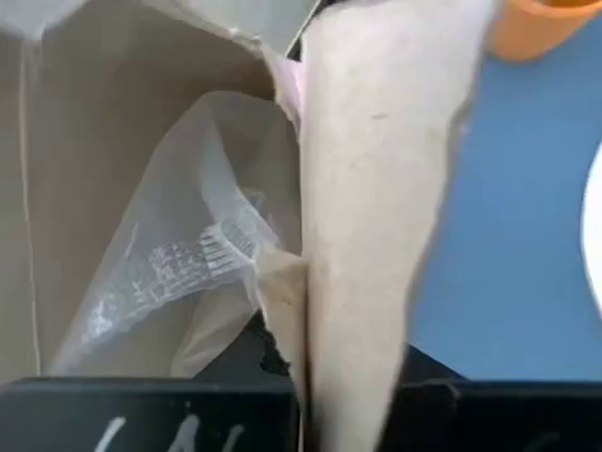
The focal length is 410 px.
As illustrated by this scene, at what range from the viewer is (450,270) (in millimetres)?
350

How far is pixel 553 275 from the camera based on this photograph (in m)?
0.335

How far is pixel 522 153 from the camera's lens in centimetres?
34.9

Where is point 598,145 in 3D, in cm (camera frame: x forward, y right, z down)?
(33.7, 23.2, -6.3)

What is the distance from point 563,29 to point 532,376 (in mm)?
251

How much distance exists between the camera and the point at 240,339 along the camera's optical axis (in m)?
0.070

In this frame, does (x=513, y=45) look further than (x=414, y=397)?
Yes

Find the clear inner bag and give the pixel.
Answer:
(186,251)

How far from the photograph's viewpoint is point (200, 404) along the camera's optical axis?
3.4 centimetres

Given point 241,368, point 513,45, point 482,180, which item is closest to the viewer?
point 241,368

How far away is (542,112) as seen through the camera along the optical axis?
0.347 meters

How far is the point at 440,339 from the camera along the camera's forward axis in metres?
0.348

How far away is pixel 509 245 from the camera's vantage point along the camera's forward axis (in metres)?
0.344

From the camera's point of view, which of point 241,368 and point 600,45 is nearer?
point 241,368

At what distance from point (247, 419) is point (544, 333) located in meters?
0.362

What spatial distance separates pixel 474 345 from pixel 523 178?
14.2 cm

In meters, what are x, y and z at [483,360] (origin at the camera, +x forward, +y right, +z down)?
(0.340, 0.147, 0.109)

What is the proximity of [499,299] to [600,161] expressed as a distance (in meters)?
0.131
